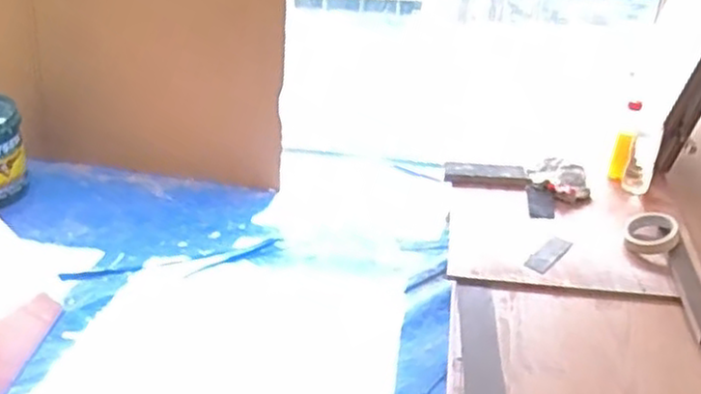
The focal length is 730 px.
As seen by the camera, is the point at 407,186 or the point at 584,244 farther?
the point at 407,186

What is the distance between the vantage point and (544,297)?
1.26 meters

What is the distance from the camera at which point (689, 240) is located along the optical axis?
4.401ft

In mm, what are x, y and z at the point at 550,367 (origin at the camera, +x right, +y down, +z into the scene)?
(308, 262, 1125)

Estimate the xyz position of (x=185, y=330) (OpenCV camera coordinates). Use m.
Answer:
(-0.468, 0.380, 2.079)

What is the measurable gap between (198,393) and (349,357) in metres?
0.41

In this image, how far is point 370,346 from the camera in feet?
6.55

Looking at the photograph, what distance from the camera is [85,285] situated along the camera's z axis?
7.120 feet

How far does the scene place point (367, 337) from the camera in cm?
202.3

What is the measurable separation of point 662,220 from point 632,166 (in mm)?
154

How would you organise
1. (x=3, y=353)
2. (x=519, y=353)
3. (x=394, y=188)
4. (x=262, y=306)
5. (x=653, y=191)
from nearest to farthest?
(x=519, y=353) → (x=653, y=191) → (x=3, y=353) → (x=262, y=306) → (x=394, y=188)

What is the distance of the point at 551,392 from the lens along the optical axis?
3.539 ft

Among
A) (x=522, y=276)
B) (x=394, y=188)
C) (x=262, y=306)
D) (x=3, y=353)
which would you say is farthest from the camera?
(x=394, y=188)

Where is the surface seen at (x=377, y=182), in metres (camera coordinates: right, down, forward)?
(0.097, -0.051, 2.670)

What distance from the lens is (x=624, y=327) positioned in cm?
118.6

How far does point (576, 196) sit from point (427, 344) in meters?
0.71

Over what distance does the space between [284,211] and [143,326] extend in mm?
625

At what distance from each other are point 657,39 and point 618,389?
0.92 metres

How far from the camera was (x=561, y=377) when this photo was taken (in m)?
1.11

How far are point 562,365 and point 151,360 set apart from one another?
1.25m

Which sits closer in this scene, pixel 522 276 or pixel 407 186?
pixel 522 276

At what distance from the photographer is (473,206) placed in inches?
57.56

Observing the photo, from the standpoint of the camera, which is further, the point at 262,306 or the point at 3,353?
the point at 262,306
